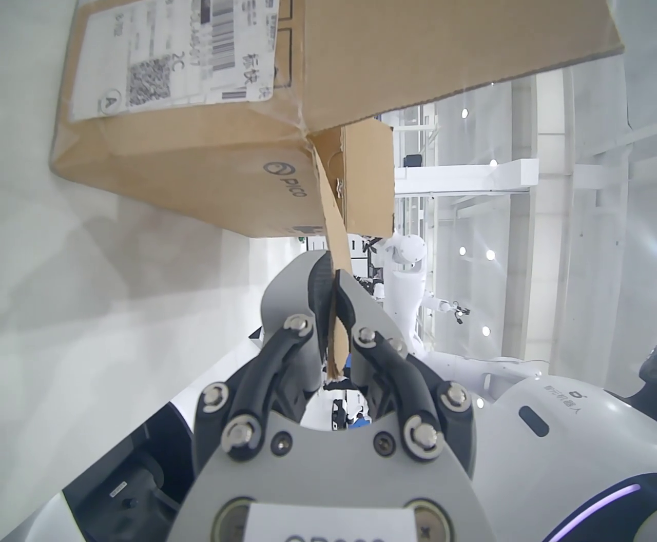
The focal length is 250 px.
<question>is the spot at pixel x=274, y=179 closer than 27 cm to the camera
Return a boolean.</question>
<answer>True</answer>
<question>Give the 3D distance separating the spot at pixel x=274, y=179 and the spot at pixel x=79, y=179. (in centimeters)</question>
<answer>Best guess: 12.9 cm.</answer>
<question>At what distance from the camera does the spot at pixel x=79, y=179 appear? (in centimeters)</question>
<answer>Maybe 15.0 cm.</answer>
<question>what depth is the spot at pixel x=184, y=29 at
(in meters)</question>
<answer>Roughly 0.122 m from the viewpoint.</answer>
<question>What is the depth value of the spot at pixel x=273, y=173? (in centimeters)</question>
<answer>Estimated at 15.1 cm.</answer>
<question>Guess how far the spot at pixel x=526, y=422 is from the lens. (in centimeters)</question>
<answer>That's 39.1 cm.</answer>
